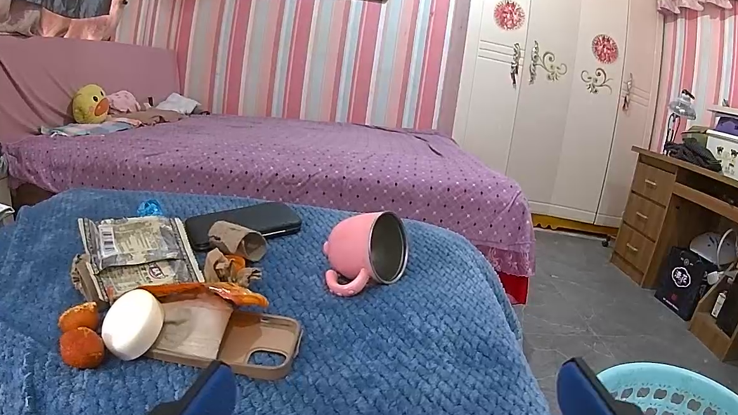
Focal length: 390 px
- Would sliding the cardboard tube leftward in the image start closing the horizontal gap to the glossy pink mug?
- No
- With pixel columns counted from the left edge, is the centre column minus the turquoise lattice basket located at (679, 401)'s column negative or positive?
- Negative
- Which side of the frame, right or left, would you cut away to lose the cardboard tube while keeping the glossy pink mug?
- Left
